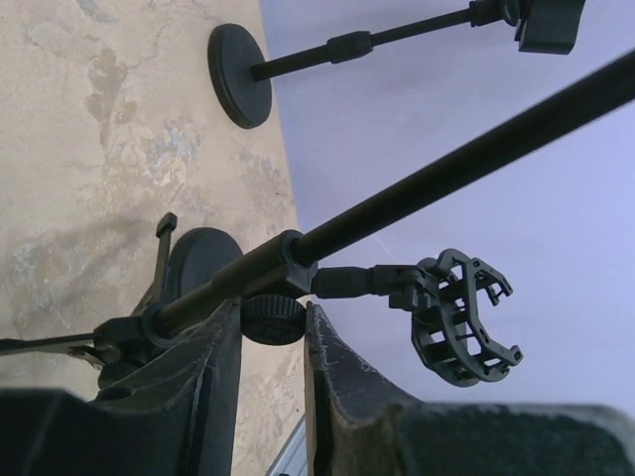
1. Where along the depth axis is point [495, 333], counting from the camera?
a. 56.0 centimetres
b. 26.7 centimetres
a
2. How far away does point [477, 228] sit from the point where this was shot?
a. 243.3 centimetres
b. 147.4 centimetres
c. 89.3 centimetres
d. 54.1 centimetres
d
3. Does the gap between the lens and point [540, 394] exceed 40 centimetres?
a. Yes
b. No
a
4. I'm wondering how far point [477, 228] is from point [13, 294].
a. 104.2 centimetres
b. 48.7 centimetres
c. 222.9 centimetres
b
